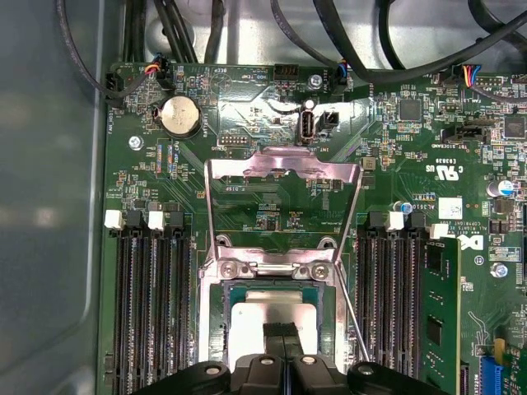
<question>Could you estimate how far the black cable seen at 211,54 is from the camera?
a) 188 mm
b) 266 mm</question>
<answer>a) 188 mm</answer>
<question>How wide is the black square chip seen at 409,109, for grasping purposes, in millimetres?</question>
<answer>12 mm.</answer>
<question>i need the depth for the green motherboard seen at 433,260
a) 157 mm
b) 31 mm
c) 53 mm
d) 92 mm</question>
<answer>a) 157 mm</answer>
